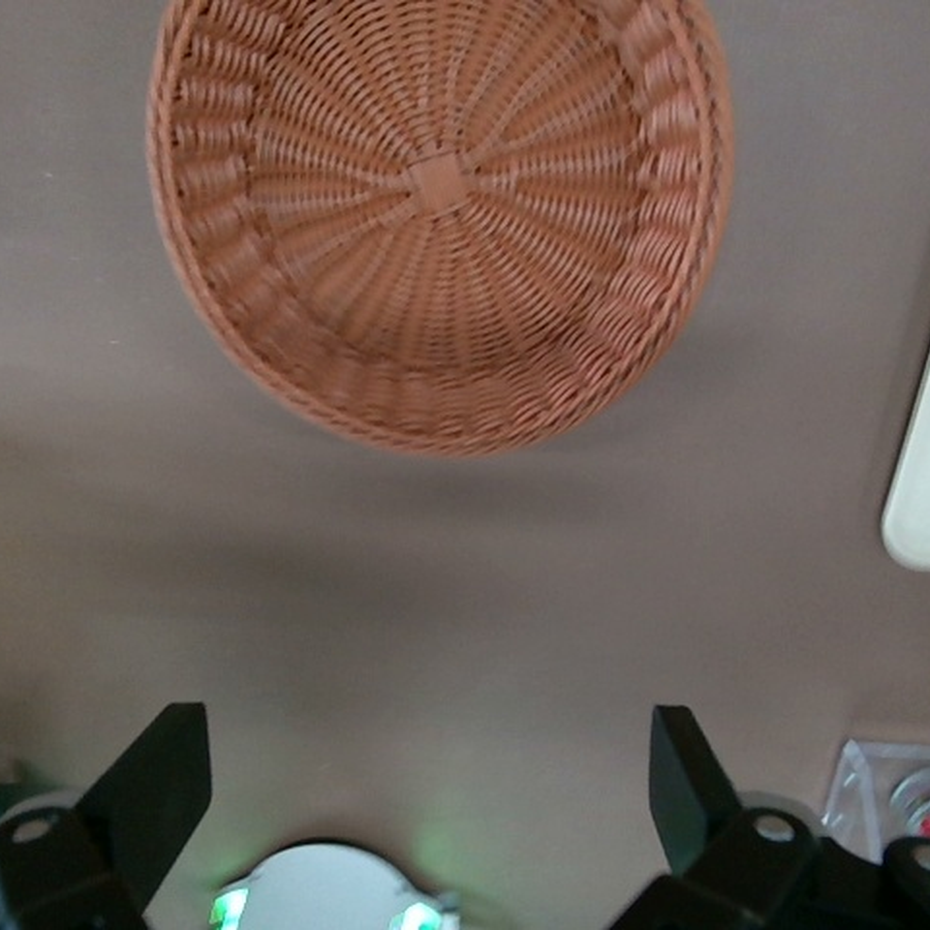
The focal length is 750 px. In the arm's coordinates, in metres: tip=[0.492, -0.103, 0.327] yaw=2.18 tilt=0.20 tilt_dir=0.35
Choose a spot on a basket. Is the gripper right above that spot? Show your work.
Basket: pixel (440, 212)
Spot straight below the gripper: (494, 382)
Error right in the image ≈ -0.031 m
Error up in the image ≈ 0.096 m
Image right, in the arm's axes = (cos(yaw), sin(yaw)) = (cos(2.18), sin(2.18)) = (-0.572, 0.820)
Image up, in the arm's axes = (-sin(yaw), cos(yaw)) = (-0.820, -0.572)
Move = error right × image right + error up × image up = -0.031 × (-0.572, 0.820) + 0.096 × (-0.820, -0.572) = (-0.061, -0.080) m
Target = tip + move = (0.492, -0.103) + (-0.061, -0.080) = (0.431, -0.183) m
Distance to move = √((-0.061)² + (-0.080)²) = 0.101 m
Lined up (within 0.02 m)? 0.101 ≥ 0.02, so no
